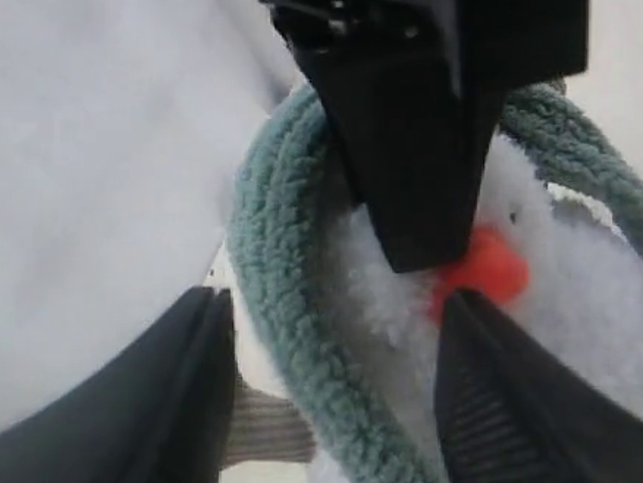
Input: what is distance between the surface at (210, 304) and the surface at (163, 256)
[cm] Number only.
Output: 49.8
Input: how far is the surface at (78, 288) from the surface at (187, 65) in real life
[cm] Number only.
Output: 26.7
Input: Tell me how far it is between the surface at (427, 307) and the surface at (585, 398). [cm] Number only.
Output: 8.9
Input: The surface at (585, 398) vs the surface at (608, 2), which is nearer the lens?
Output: surface at (585, 398)
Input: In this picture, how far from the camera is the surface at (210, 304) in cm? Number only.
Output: 10.7
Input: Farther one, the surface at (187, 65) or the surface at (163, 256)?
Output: surface at (187, 65)
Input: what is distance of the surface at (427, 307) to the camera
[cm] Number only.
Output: 17.2
